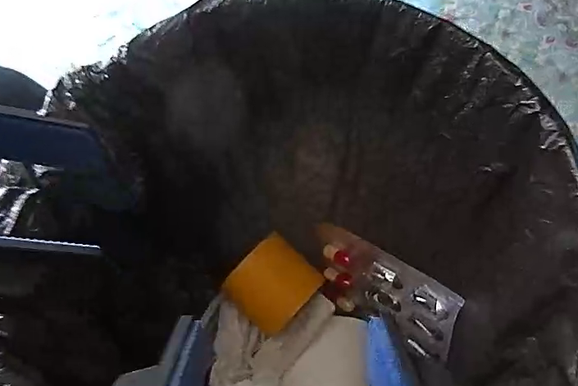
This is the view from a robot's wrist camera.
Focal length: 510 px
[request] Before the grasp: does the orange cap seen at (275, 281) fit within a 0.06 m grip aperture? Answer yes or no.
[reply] Yes
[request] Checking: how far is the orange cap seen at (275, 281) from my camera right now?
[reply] That's 27.2 cm.
